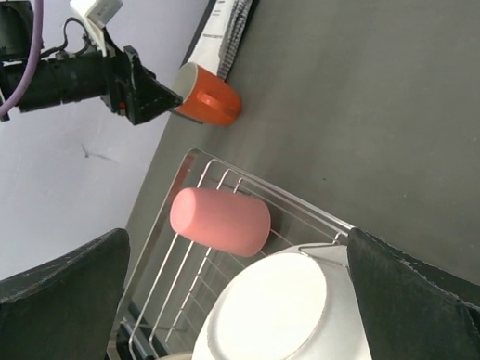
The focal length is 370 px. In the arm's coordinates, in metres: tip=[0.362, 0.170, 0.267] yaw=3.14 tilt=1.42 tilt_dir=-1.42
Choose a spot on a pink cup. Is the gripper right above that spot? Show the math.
Pink cup: at (227, 221)
Where the gripper would land: (450, 308)
Offset right in the picture ≈ -0.187 m
Offset up in the picture ≈ 0.108 m
Picture right, in the arm's axes = (cos(yaw), sin(yaw)) = (cos(3.14), sin(3.14)) = (-1.000, 0.002)
Picture up, in the arm's axes = (-sin(yaw), cos(yaw)) = (-0.002, -1.000)
Move = offset right × picture right + offset up × picture up = -0.187 × (-1.000, 0.002) + 0.108 × (-0.002, -1.000) = (0.187, -0.108) m
Goal = tip + move = (0.362, 0.170) + (0.187, -0.108) = (0.549, 0.062) m
Distance to move = √(0.187² + (-0.108)²) = 0.216 m
Lined up (within 0.02 m)? 0.216 ≥ 0.02, so no
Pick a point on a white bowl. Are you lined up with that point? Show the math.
White bowl: at (282, 340)
Where the gripper would land: (450, 308)
Offset right in the picture ≈ -0.084 m
Offset up in the picture ≈ -0.028 m
Picture right, in the arm's axes = (cos(yaw), sin(yaw)) = (cos(3.14), sin(3.14)) = (-1.000, 0.002)
Picture up, in the arm's axes = (-sin(yaw), cos(yaw)) = (-0.002, -1.000)
Move = offset right × picture right + offset up × picture up = -0.084 × (-1.000, 0.002) + (-0.028) × (-0.002, -1.000) = (0.084, 0.028) m
Goal = tip + move = (0.362, 0.170) + (0.084, 0.028) = (0.446, 0.198) m
Distance to move = √(0.084² + 0.028²) = 0.089 m
Lined up (within 0.02 m)? 0.089 ≥ 0.02, so no
